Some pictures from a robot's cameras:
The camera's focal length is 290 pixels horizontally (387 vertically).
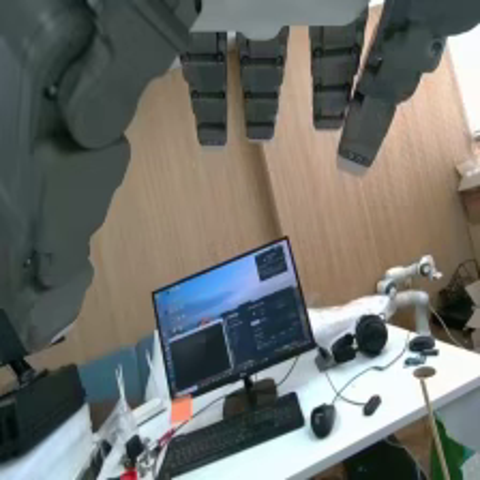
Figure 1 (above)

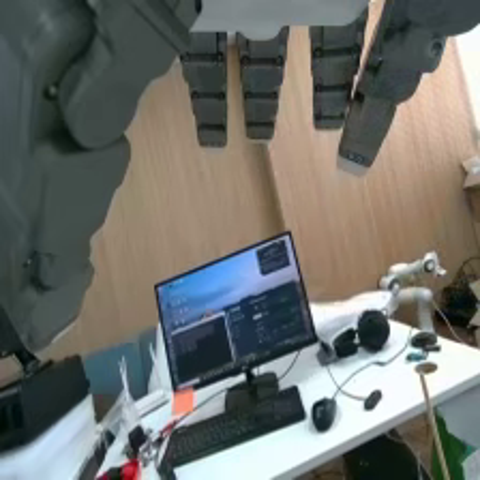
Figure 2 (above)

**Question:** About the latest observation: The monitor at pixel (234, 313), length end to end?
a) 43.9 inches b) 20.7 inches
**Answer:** b)

